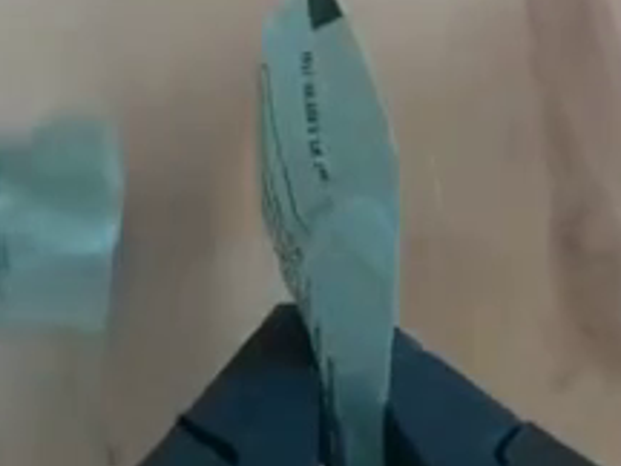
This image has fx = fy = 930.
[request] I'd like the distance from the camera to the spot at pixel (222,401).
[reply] I'd say 7.9 cm.
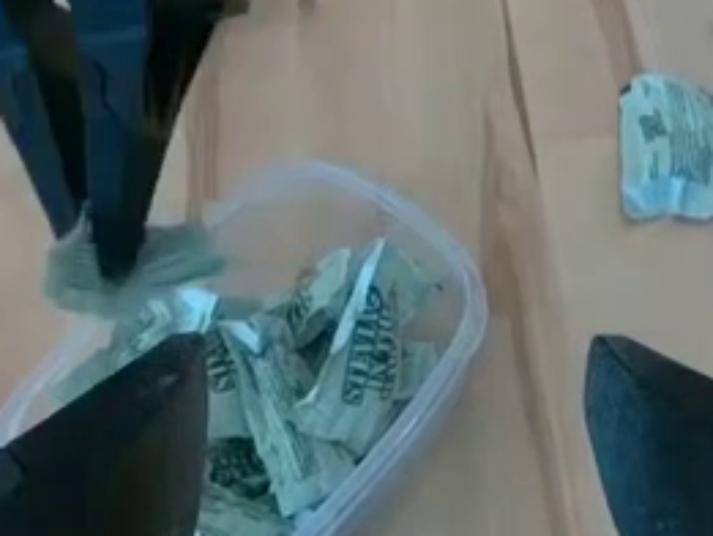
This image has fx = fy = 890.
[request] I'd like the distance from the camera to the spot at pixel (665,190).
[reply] I'd say 28.7 cm.
